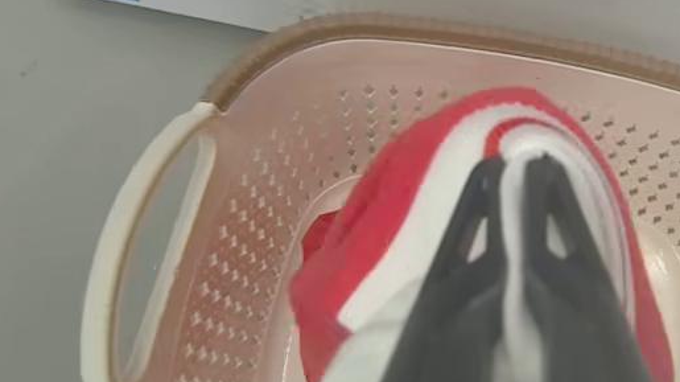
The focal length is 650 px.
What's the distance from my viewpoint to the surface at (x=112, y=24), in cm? 48.7
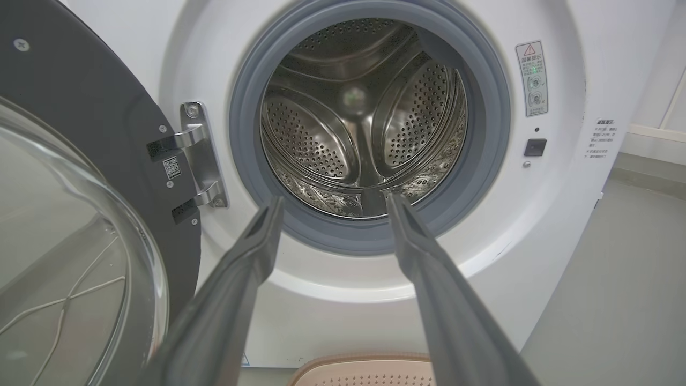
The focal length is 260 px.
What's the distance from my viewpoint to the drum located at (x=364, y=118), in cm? 68.8
